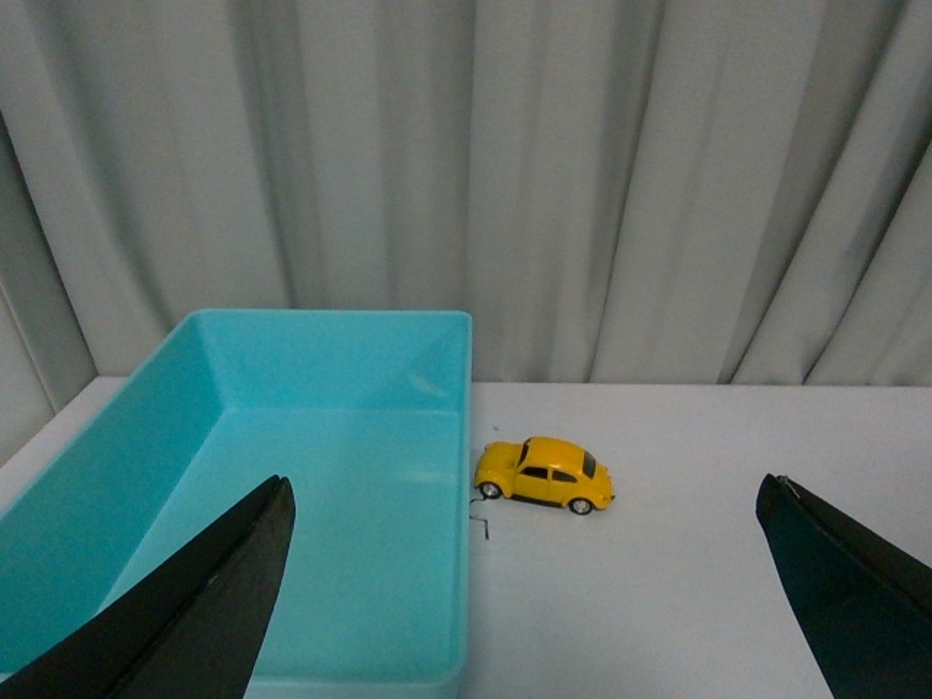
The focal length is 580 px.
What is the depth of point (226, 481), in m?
0.465
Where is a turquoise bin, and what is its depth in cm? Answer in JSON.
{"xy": [341, 401], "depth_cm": 53.8}
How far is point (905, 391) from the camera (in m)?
0.598
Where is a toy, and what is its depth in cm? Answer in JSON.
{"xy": [551, 472], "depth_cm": 43.2}
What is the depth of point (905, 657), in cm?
7.2
